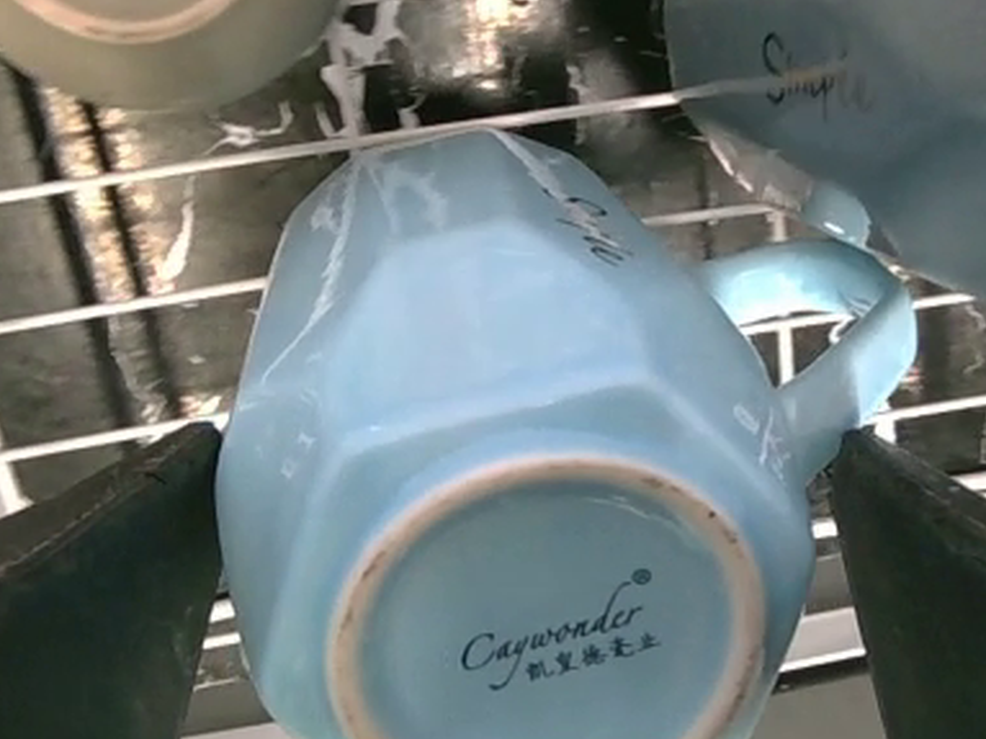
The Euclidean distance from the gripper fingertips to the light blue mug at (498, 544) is 0.057 m.
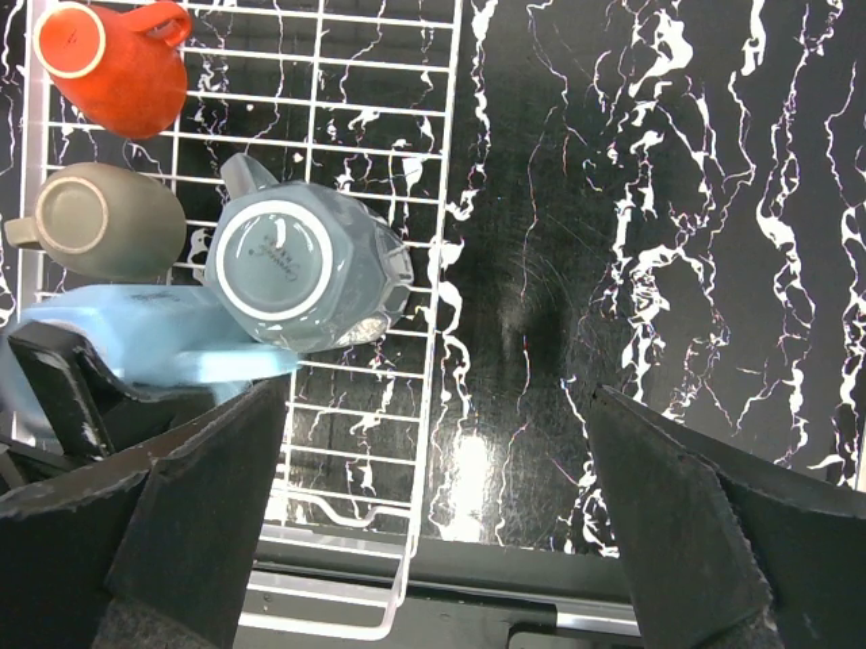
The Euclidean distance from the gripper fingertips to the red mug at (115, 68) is 0.259 m.
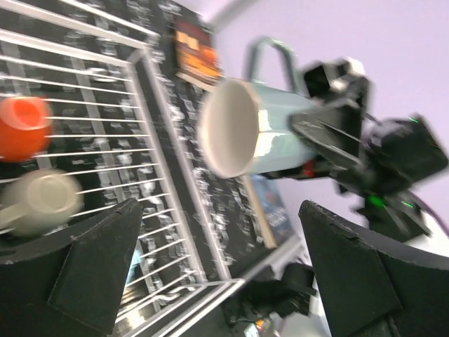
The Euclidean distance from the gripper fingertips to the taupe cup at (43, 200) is 0.208 m.
